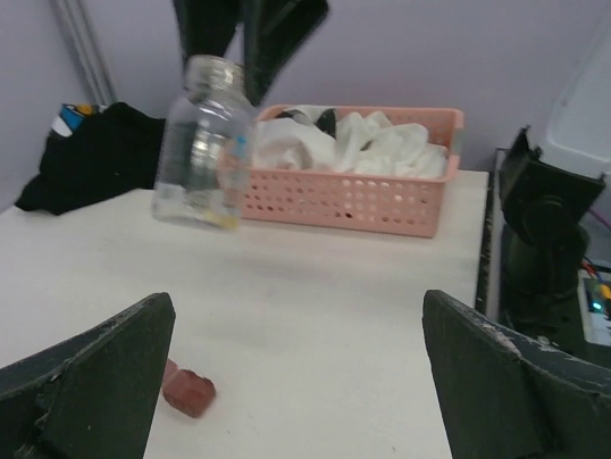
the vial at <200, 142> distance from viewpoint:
23.8 cm
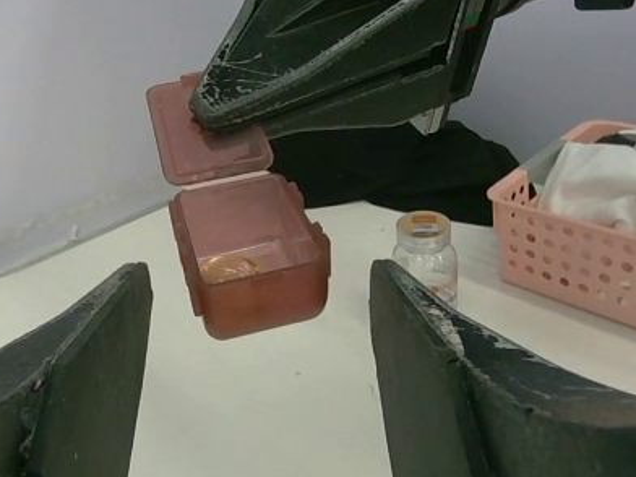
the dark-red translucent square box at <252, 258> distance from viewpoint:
13.0 cm
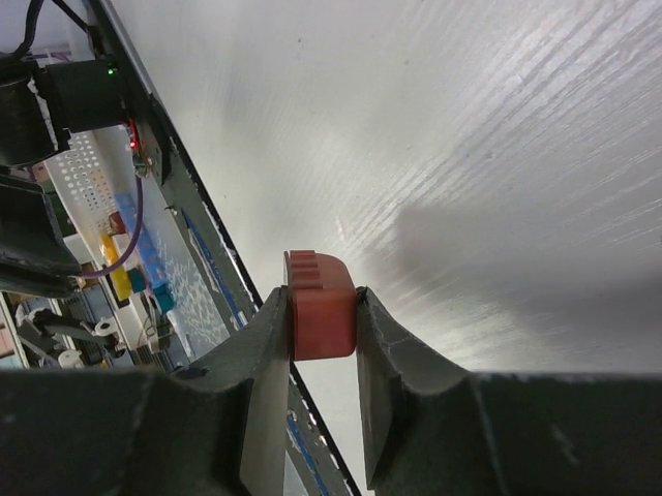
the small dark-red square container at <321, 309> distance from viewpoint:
12.6 cm
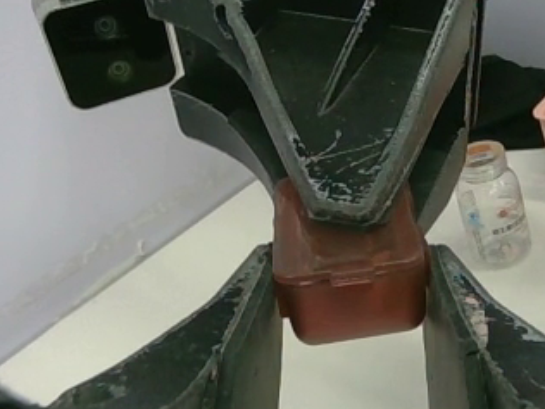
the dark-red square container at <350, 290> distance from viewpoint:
12.3 cm
